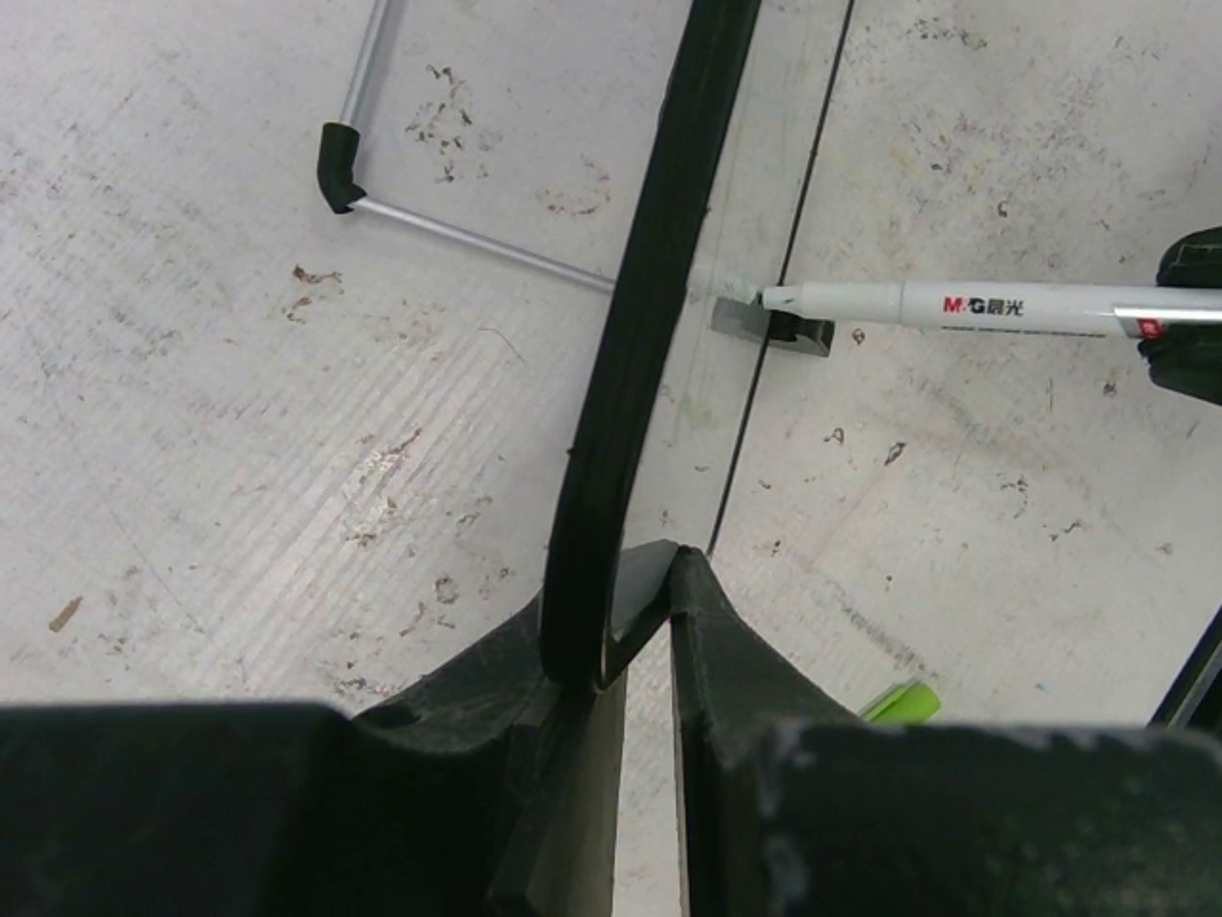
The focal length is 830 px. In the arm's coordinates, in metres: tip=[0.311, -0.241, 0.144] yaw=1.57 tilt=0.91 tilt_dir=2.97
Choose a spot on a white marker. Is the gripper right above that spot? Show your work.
White marker: pixel (976, 306)
Where the gripper would land: (643, 563)
Offset right in the image ≈ 0.064 m
Offset up in the image ≈ 0.049 m
Image right, in the arm's axes = (cos(yaw), sin(yaw)) = (cos(1.57), sin(1.57)) = (0.001, 1.000)
Image up, in the arm's axes = (-sin(yaw), cos(yaw)) = (-1.000, 0.001)
Move = offset right * image right + offset up * image up = 0.064 * (0.001, 1.000) + 0.049 * (-1.000, 0.001) = (-0.049, 0.064) m
New position = tip + move = (0.311, -0.241) + (-0.049, 0.064) = (0.262, -0.177) m
Distance to move = sqrt((-0.049)^2 + 0.064^2) = 0.081 m
Lined up (within 0.02 m)? 0.081 >= 0.02, so no
